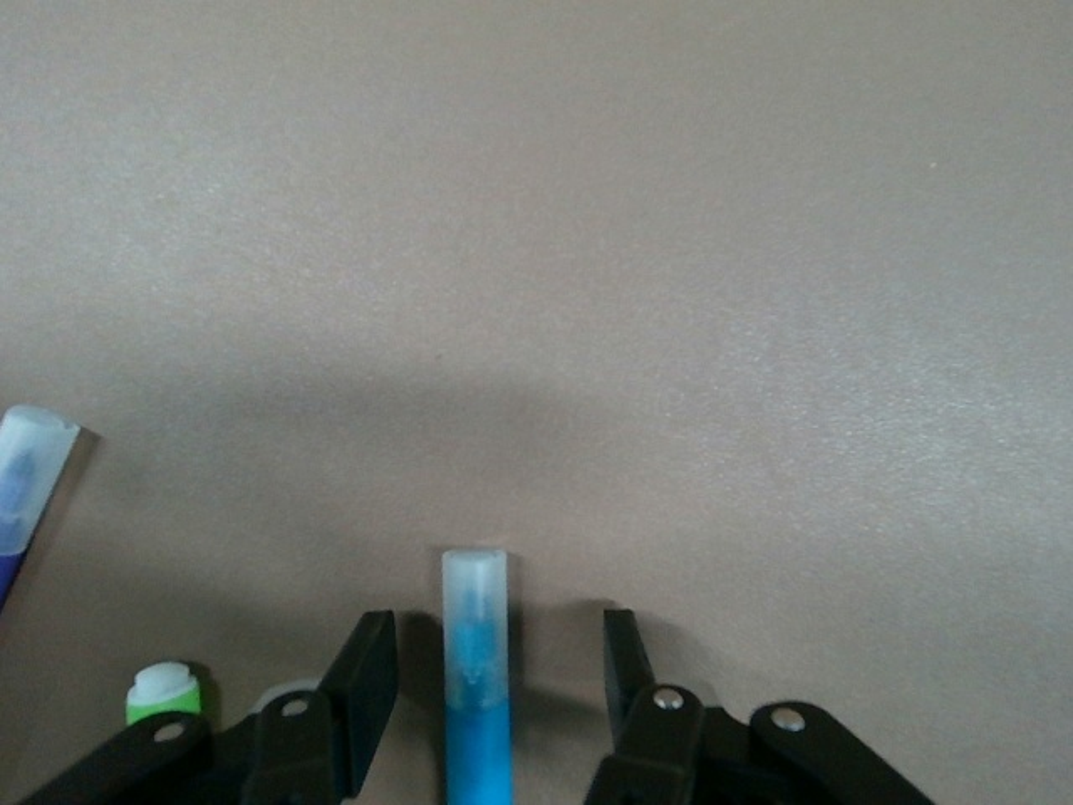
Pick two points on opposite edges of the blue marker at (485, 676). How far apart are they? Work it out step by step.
True size ≈ 1.5 cm
Edge pixels: (444, 677), (508, 676)
Size in the image = √((508 − 444)² + (677 − 676)²) = 64 px
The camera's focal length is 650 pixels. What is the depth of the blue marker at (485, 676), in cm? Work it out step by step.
Distance = focal length × true size ÷ size in the image = 650 × 1.5 ÷ 64 = 15.2 cm
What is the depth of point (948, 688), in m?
0.150
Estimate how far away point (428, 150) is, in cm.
16.0
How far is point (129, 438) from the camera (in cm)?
16.3
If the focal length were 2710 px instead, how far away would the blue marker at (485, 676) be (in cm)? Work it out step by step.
Distance = focal length × true size ÷ size in the image = 2710 × 1.5 ÷ 64 = 63.5 cm
